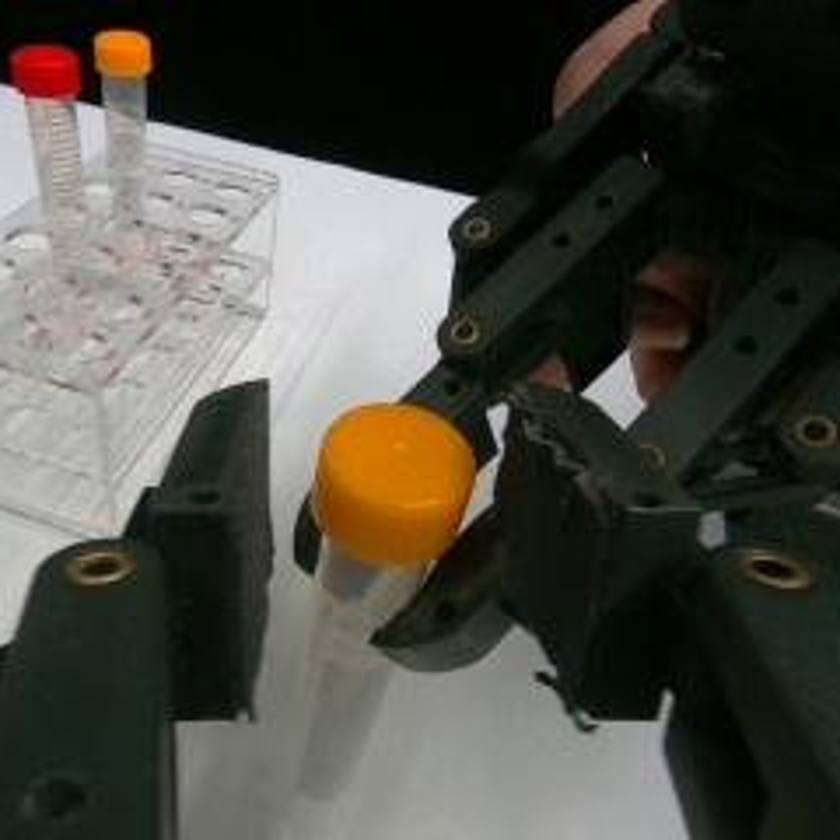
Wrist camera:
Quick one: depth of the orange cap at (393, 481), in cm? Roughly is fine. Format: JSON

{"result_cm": 10}

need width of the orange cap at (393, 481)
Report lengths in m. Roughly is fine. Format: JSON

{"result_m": 0.02}

